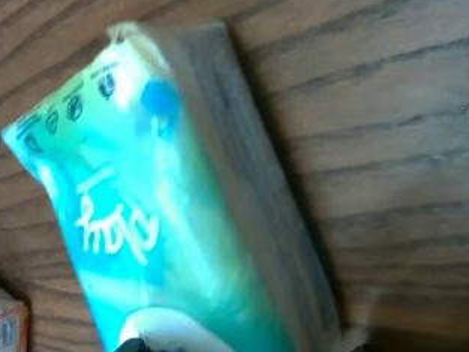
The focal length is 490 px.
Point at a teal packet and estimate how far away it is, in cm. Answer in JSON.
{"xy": [141, 146], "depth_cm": 8.4}
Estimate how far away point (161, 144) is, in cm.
8.2
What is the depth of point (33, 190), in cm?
15.0
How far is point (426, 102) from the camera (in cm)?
8.4
